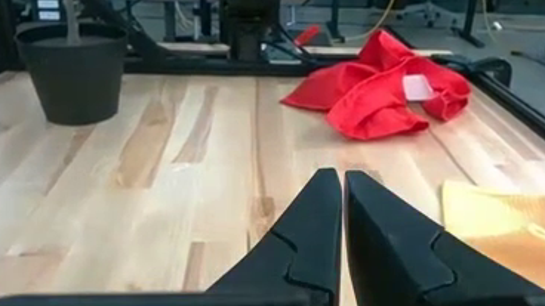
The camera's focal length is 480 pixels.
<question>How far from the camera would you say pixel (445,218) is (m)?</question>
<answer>About 0.415 meters from the camera.</answer>
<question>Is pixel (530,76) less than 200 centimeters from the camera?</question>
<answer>no</answer>
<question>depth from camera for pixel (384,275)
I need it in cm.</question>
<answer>Maybe 8.0 centimeters.</answer>
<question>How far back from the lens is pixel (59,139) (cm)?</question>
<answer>Its depth is about 53.8 centimeters.</answer>
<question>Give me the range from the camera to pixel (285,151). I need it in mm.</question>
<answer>Its depth is about 525 millimeters.</answer>
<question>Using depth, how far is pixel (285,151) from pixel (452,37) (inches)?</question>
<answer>My estimate is 167.6 inches.</answer>
